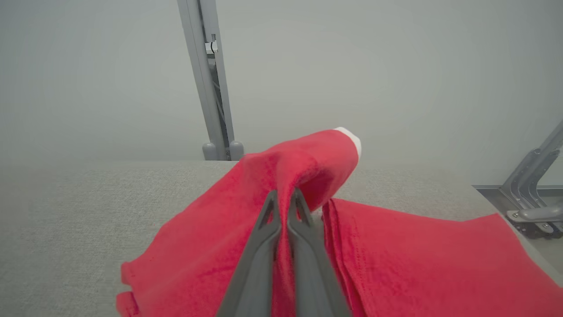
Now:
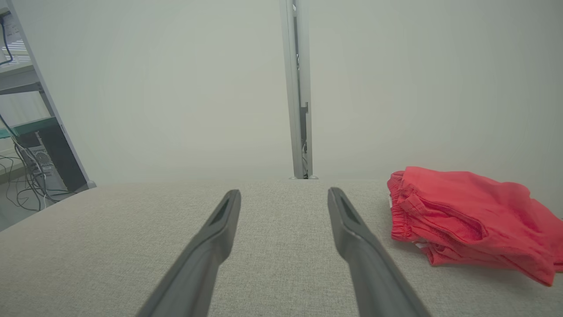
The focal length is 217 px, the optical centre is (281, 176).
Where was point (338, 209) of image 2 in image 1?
moved
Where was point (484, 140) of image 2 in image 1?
[445, 106]
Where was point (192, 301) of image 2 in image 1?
on the gripper
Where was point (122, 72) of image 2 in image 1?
out of view
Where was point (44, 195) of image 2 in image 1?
out of view
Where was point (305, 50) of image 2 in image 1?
out of view
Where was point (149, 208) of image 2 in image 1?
out of view
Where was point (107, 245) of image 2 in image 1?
out of view
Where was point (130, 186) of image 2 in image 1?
out of view
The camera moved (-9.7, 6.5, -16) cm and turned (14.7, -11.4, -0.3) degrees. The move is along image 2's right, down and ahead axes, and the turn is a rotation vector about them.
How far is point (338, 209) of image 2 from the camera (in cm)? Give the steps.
Match in image 1: it moved, so can't triangulate
Estimated depth ≈ 9.3 cm
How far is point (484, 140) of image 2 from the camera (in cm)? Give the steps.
Match in image 1: (445, 106)
Lens distortion: too large to triangulate
Estimated depth ≈ 64.7 cm
